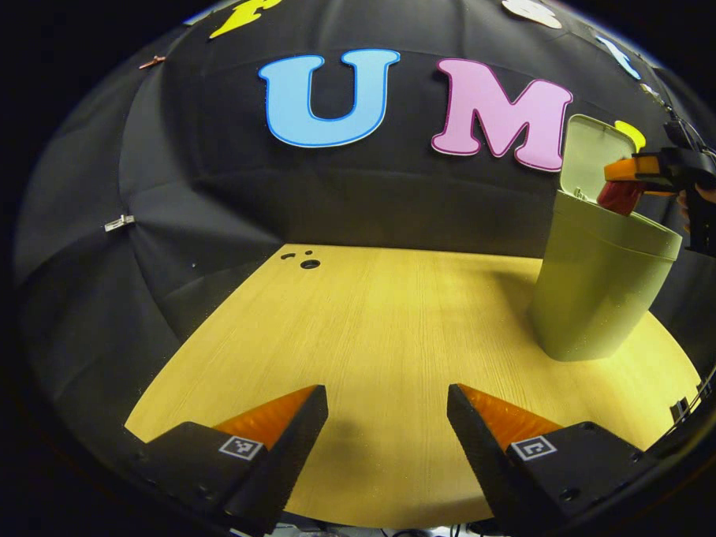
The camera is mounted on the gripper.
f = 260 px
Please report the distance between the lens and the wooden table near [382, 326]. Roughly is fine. The depth is 44 cm.
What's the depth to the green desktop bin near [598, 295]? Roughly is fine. About 23 cm from the camera.
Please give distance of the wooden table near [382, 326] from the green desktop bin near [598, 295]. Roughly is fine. About 37 cm apart.
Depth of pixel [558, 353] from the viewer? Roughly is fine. Close to 30 cm.
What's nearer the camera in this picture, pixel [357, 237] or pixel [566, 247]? pixel [566, 247]
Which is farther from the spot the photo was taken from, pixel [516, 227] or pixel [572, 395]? I'd go with pixel [516, 227].
